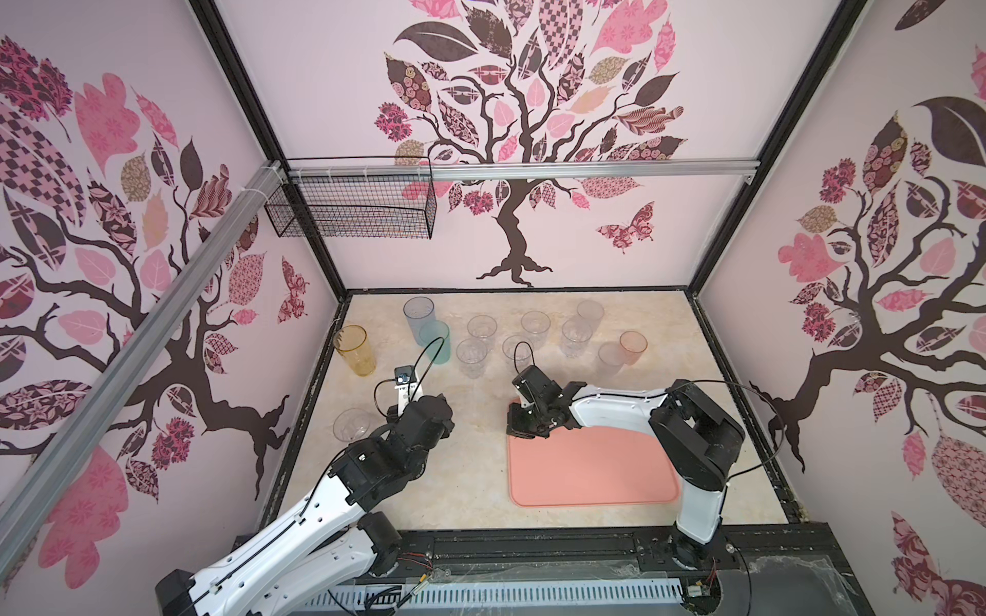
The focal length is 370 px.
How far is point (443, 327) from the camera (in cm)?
100.8
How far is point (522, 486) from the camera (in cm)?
83.8
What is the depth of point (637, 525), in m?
0.799
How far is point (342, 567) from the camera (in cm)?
58.3
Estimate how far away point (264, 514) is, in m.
0.852
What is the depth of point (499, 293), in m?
1.234
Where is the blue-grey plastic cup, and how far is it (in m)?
(419, 311), 1.043 m
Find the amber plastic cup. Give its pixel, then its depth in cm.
(355, 347), 92.1 cm
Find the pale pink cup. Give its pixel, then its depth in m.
(611, 354), 0.988 m
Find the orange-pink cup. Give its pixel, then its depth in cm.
(633, 344), 100.6 cm
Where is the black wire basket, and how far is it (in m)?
(403, 207), 0.816 m
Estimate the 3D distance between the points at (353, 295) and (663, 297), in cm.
101.5
